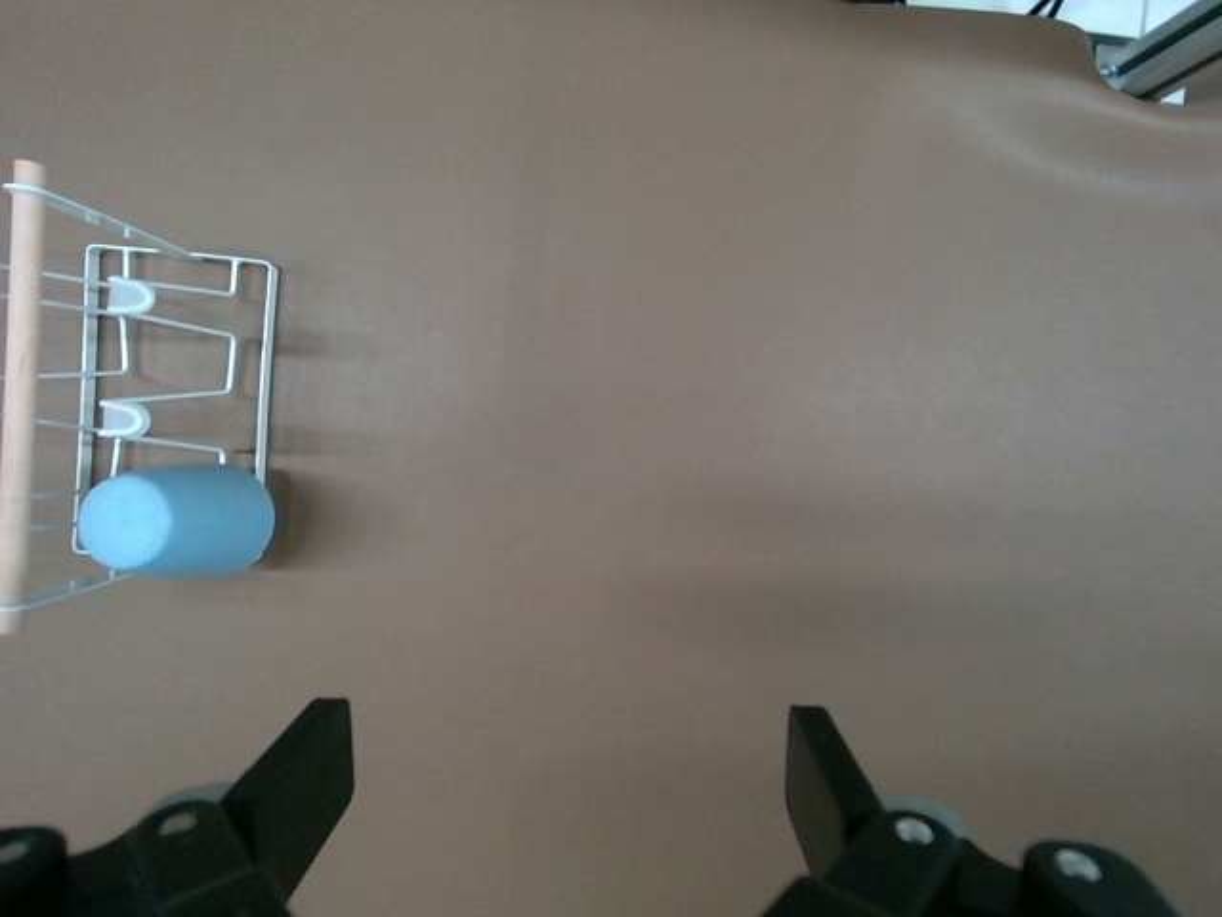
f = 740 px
Prompt: The rack at 251,344 or the cup at 178,520, which one's closer?
Response: the cup

Prompt: How broad is the cup at 178,520? No need to be exact.
Response: 7 centimeters

Prompt: Figure out the length of the cup at 178,520. No need to be exact.
Response: 11 centimeters

Prompt: Estimate the distance from the camera to the wooden dowel at 25,384. No need to be exact.
Response: 39 centimeters

Prompt: Distance, the rack at 251,344 to the wooden dowel at 25,384? No need to be exact.
Response: 18 centimeters

